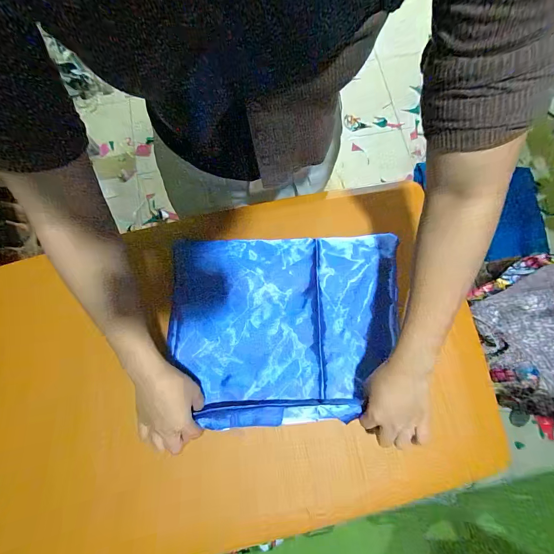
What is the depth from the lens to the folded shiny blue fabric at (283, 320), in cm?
45.0
